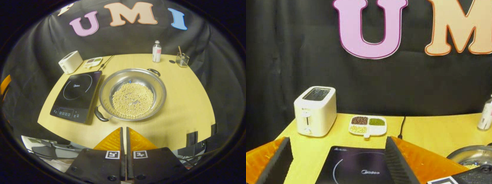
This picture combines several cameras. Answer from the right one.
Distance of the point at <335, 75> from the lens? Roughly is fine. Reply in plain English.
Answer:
Looking through the camera, the point at <335, 75> is about 83 cm away.
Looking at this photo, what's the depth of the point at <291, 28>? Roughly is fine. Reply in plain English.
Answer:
The range from the camera to the point at <291, 28> is 76 cm.
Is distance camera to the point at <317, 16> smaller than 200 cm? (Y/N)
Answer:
Y
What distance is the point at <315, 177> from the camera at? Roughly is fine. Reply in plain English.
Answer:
The depth of the point at <315, 177> is 49 cm.
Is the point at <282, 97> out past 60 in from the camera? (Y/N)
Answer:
N
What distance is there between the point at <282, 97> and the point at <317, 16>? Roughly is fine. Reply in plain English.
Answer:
As the crow flies, the point at <282, 97> to the point at <317, 16> is 49 cm.
